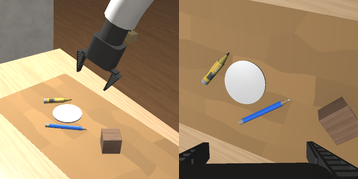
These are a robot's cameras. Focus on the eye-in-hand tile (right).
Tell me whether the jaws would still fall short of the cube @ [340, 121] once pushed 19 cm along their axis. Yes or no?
No.
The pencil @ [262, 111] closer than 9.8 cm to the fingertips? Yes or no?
No.
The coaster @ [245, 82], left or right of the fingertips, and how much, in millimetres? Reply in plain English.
Lining my fingers up with the coaster @ [245, 82] takes a sideways move of 39 mm to the left.
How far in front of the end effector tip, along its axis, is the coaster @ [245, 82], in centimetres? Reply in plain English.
The remaining forward travel before the fingers are even with the coaster @ [245, 82] is 17.3 cm.
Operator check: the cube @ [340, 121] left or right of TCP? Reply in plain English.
Aligning the TCP with the cube @ [340, 121] requires a shift to the right.
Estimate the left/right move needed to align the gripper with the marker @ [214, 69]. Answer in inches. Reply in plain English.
Taken left-right from the claw, the marker @ [214, 69] is located 3.9 in to the left.
